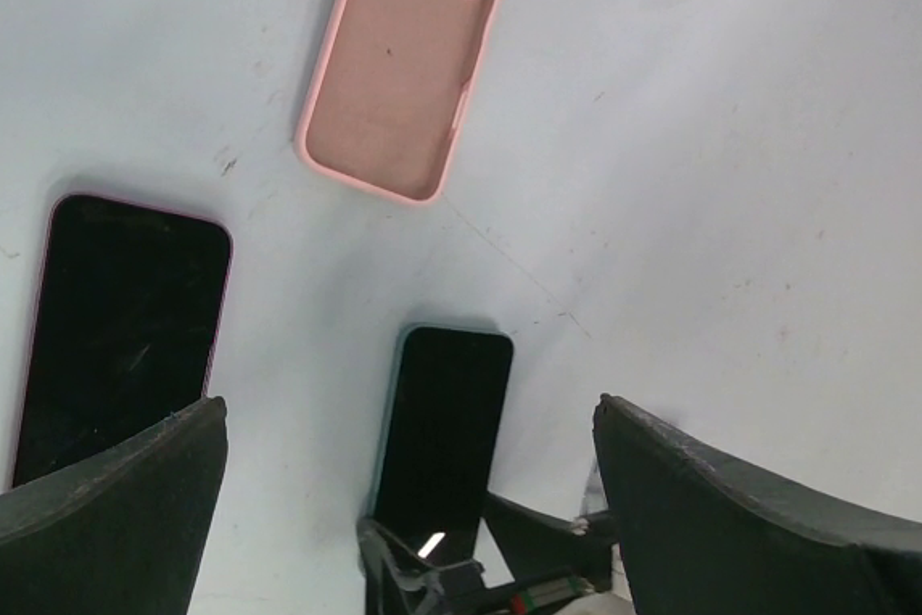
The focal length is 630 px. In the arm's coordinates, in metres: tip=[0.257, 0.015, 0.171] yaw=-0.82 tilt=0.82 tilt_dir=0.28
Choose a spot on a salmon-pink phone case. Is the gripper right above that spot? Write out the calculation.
Salmon-pink phone case: pixel (406, 33)
Where the gripper would land: (260, 313)
Error right in the image ≈ 0.075 m
Error up in the image ≈ 0.130 m
Image right, in the arm's axes = (cos(yaw), sin(yaw)) = (cos(-0.82), sin(-0.82)) = (0.682, -0.731)
Image up, in the arm's axes = (-sin(yaw), cos(yaw)) = (0.731, 0.682)
Move = error right × image right + error up × image up = 0.075 × (0.682, -0.731) + 0.130 × (0.731, 0.682) = (0.146, 0.034) m
New position = tip + move = (0.257, 0.015) + (0.146, 0.034) = (0.403, 0.049) m
Distance to move = √(0.146² + 0.034²) = 0.150 m
Lined up (within 0.02 m)? 0.150 ≥ 0.02, so no
